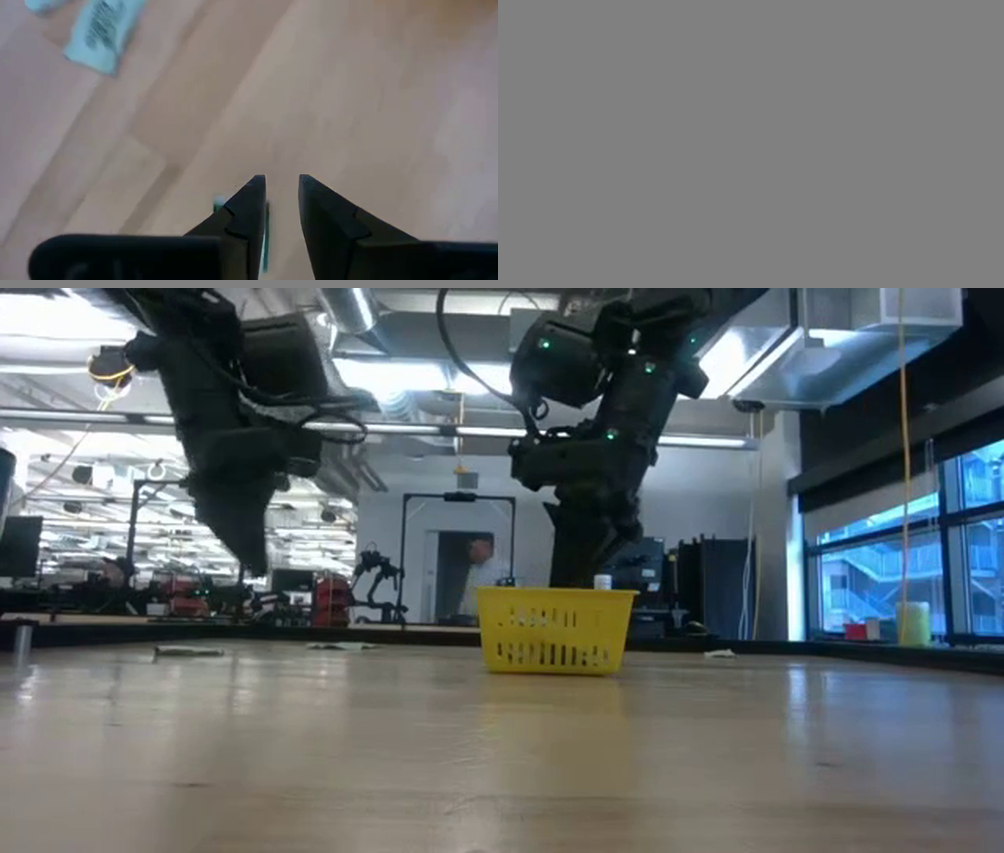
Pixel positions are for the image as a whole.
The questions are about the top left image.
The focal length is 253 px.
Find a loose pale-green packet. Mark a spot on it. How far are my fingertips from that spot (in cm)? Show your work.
Where the fingertips would meet: pixel (274, 186), depth ≈ 11.0 cm
Loose pale-green packet: pixel (102, 27), depth ≈ 16.4 cm
Ahead = object depth - fingertip depth = 16.4 - 11.0 = 5.4 cm
Right of the fingertips ≈ -10.8 cm
Down from the fingertips ≈ -9.5 cm
Distance = √(ahead² + right² + down²) = √(5.4² + (-10.8)² + (-9.5)²) = 15.4 cm
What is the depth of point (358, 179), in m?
0.180
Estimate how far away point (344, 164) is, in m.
0.179
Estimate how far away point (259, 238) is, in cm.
7.8
